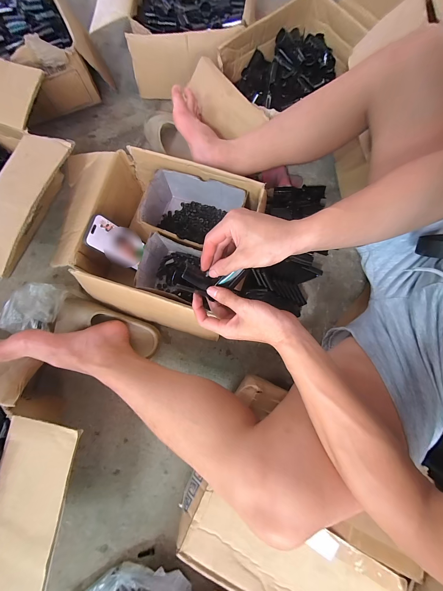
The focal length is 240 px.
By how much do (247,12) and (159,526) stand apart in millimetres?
1265

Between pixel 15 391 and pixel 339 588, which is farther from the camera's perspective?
pixel 15 391

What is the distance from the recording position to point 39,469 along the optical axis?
14.04 inches

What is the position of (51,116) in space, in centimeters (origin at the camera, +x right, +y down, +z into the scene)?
(-49.0, -51.6, 68.2)

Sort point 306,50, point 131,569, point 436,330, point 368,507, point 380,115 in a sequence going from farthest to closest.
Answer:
point 306,50, point 131,569, point 380,115, point 436,330, point 368,507

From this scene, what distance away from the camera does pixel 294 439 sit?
29.9cm

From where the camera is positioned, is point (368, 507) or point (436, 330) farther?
point (436, 330)

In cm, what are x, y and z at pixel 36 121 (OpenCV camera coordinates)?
(-53.2, -49.9, 67.8)

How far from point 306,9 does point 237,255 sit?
773 millimetres

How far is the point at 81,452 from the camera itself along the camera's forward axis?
1.585 feet

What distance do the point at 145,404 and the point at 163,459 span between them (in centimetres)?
19.8

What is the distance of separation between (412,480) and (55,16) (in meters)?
1.207

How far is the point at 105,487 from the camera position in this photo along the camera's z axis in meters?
0.480

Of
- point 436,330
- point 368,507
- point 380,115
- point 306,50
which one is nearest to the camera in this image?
point 368,507

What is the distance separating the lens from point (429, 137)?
0.366 metres

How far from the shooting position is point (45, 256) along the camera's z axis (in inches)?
23.23

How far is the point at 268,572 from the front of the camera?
0.350 metres

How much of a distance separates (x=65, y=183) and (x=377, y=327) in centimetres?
82.1

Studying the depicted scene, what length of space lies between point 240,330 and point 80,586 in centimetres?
57.8

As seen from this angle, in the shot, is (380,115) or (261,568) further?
(380,115)

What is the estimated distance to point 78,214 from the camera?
48.8cm

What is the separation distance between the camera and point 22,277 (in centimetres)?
58.9

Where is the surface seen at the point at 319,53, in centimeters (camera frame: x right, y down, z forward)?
(25.0, -61.8, 60.5)
